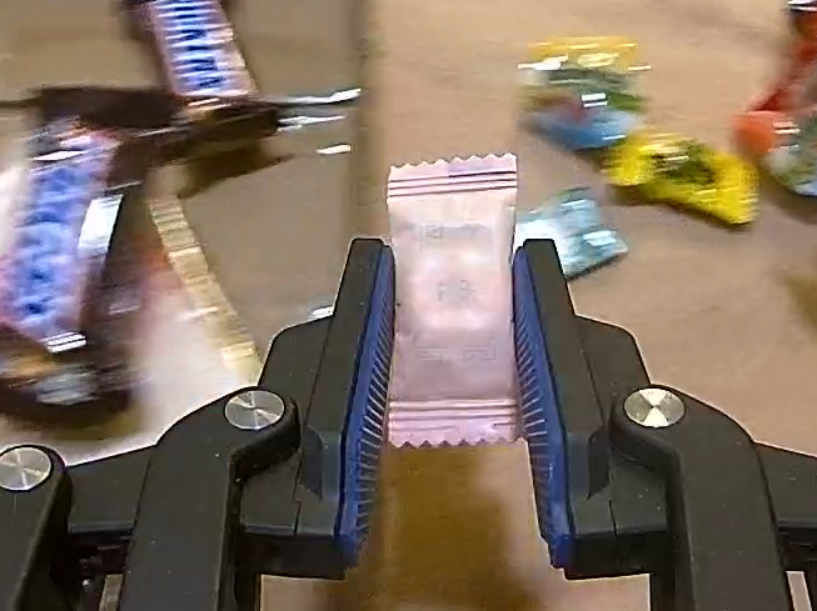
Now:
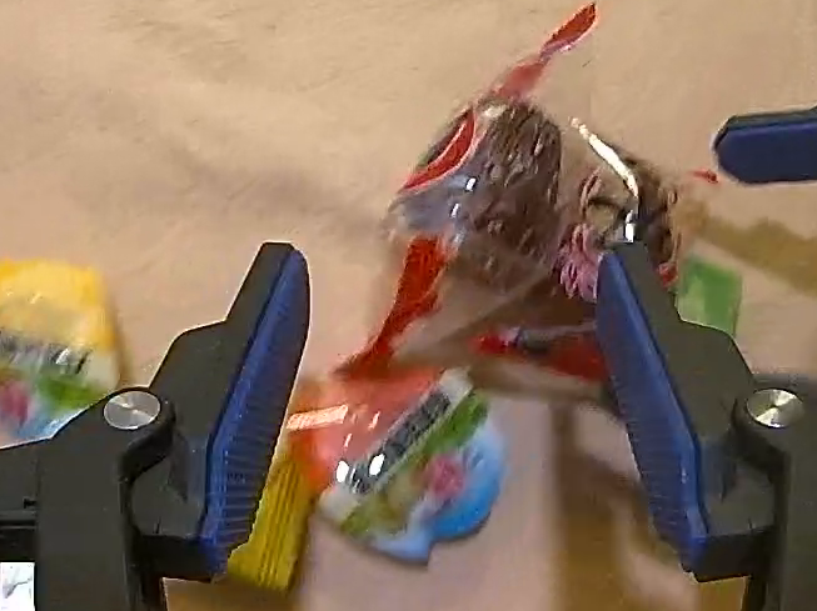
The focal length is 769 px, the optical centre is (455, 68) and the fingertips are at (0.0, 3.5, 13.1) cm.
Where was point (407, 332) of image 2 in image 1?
[800, 75]
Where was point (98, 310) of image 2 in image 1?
[637, 64]
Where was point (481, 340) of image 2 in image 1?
out of view
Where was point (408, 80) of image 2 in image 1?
out of view
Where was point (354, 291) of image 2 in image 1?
[753, 70]
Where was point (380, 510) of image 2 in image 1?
[800, 167]
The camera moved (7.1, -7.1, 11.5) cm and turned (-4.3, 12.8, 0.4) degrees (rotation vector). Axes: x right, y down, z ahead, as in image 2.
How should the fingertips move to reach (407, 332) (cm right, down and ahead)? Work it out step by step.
Same point in image 1: (800, 75)
Lens distortion: noticeable, but triangulation still works here
With the camera's turn undone = (800, 75) rotated by (4.3, -12.8, -0.4) degrees = (610, 17)
Parallax in y = 17 - 332 = -315 px
Pixels from centre = 17 - 68 = -51 px
Depth = (focal length * move down - pixels from centre * move ahead) / parallax = (769 * (-7.1) - (-51) * 11.5) / (-315) = (-5459.9 - (-586.5)) / (-315) = -4873.4 / (-315) = 15.5 cm
Right of the camera: about -1.0 cm
Down from the camera: about 5.6 cm
From the fingertips = (right, down, depth) - fingertips = (-1.0, 5.6, 15.5) - (0.0, 3.5, 13.1) = (-1.0, 2.1, 2.4) cm
Between the fingers? no
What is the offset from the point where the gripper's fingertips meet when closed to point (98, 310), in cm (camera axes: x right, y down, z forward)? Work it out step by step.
Same point in image 1: (637, 64)
Lens distortion: too large to triangulate
Depth by eye: about 13.5 cm
Right of the camera: about -7.0 cm
Down from the camera: about 4.8 cm
From the fingertips = (right, down, depth) - fingertips = (-7.0, 4.8, 13.5) - (0.0, 3.5, 13.1) = (-7.0, 1.3, 0.4) cm
Between the fingers? no
